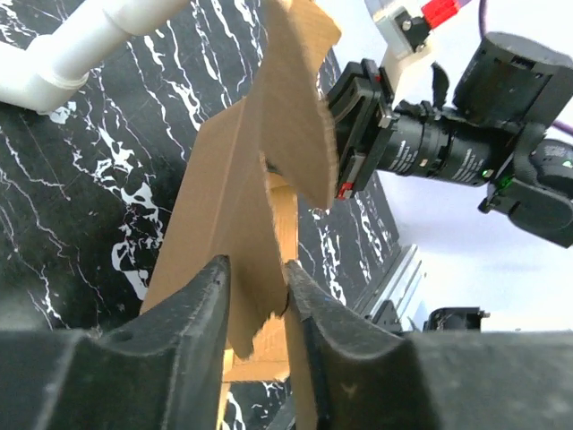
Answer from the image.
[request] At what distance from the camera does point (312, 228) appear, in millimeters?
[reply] 498
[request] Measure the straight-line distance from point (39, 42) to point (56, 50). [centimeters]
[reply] 1.7
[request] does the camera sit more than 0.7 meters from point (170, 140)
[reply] no
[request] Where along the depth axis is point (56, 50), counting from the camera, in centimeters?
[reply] 20.0
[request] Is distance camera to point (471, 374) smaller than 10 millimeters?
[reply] no
